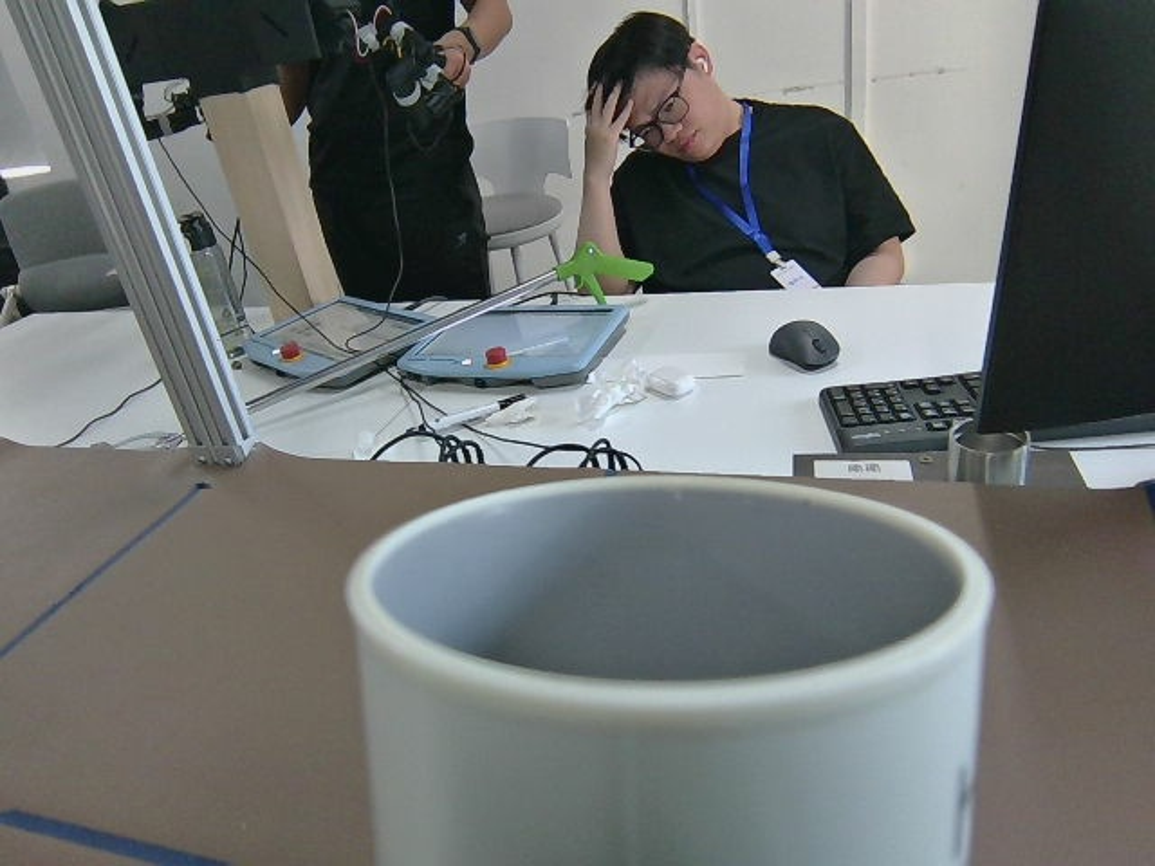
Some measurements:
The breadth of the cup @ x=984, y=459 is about 0.037 meters.
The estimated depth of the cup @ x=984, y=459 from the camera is 0.636 meters.
